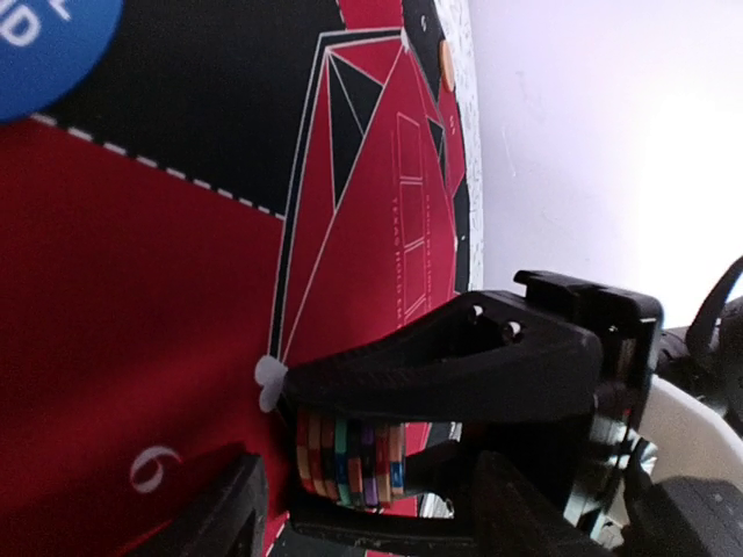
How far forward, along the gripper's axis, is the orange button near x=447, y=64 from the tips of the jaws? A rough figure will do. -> In the pointing direction, the distance still to close between the jaws and the orange button near x=447, y=64 is 0.31 metres.
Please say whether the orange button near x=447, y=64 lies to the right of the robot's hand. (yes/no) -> Yes
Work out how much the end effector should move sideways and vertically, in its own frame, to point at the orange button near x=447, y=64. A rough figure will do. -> The sideways and vertical offset from the gripper's axis to the orange button near x=447, y=64 is 0.07 metres right and 0.12 metres up.
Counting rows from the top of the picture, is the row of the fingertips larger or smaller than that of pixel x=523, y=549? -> The row number is smaller for the fingertips.
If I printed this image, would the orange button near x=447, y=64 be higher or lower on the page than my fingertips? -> In the image, the orange button near x=447, y=64 appears higher than the fingertips.
